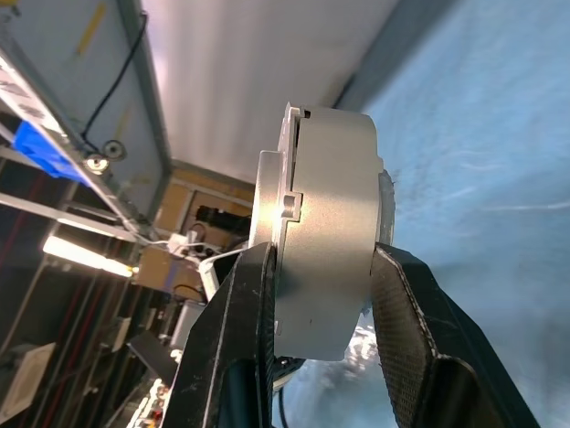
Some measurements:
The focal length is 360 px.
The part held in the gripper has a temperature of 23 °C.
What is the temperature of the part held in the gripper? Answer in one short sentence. The held part's temperature is 23 °C.
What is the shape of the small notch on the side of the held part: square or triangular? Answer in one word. Square
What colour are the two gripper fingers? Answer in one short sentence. The gripper fingers are black.
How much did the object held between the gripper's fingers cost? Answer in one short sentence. The photo can't tell us what it cost.
Judging by depth only, is the spot @ (332, 194) nearer to the viewer than the surface at (460, 409)? No.
